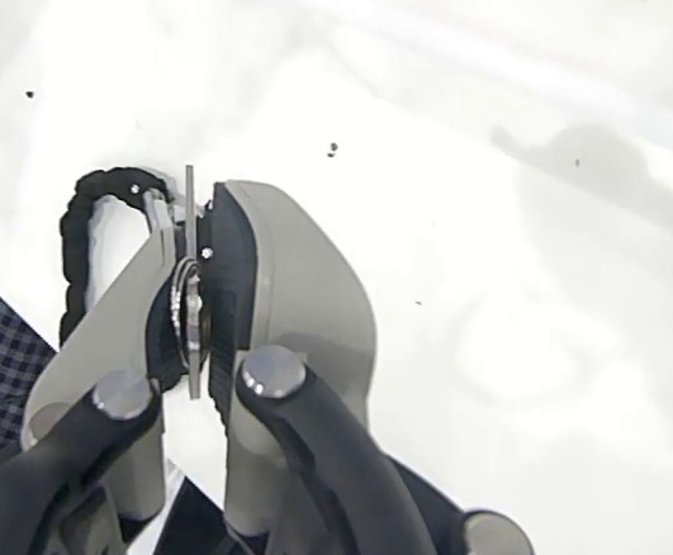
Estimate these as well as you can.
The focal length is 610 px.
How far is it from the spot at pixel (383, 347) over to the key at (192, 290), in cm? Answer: About 27.9 cm, straight-line.
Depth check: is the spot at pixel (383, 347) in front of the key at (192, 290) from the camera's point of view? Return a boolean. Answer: false
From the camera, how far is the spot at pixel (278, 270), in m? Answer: About 0.103 m from the camera.
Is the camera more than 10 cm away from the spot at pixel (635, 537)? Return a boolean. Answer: true
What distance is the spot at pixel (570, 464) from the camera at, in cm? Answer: Roughly 34.8 cm from the viewpoint.
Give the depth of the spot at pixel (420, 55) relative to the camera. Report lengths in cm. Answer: 34.4 cm.
